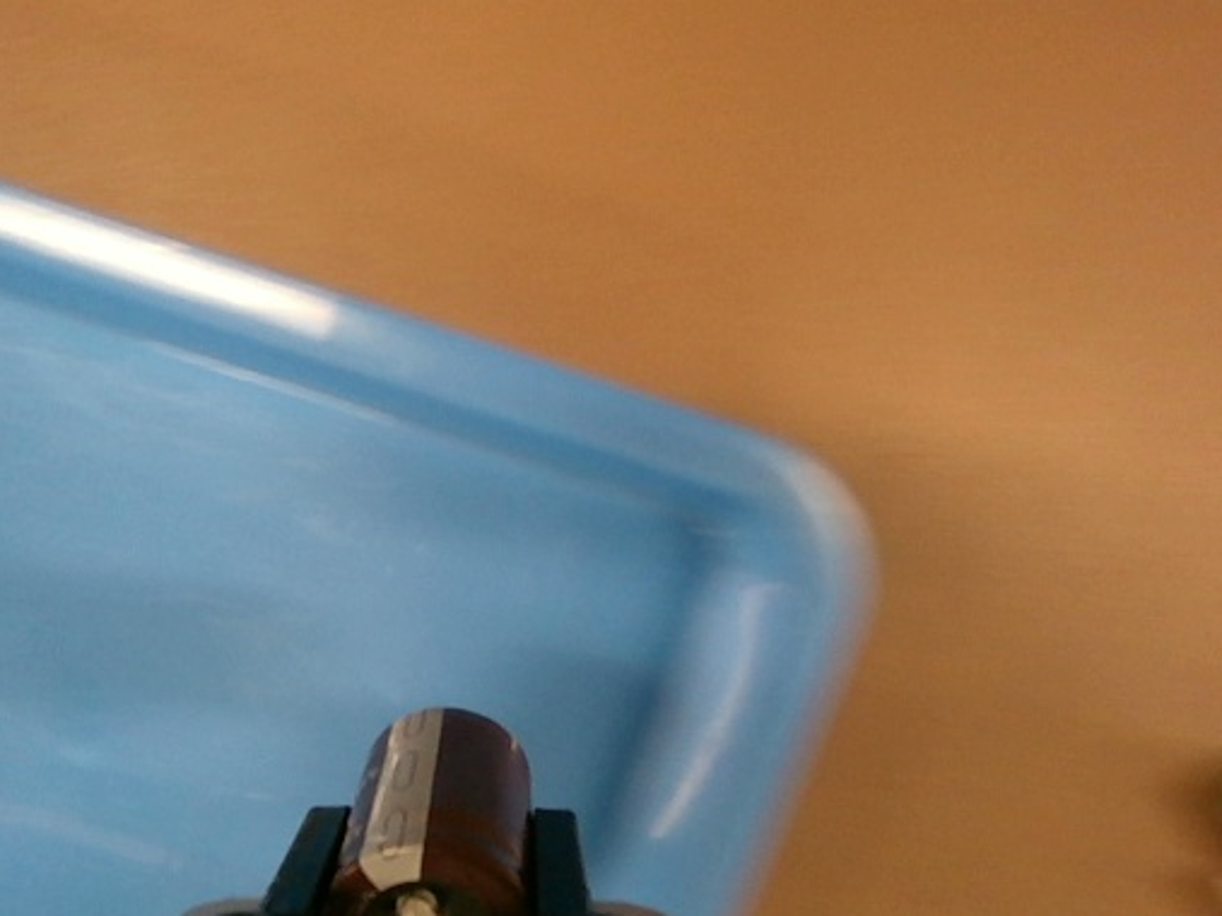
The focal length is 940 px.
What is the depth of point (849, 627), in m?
0.244
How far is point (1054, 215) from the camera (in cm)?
22.6
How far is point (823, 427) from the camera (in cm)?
23.3
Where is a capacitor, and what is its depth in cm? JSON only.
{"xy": [432, 864], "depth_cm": 12.7}
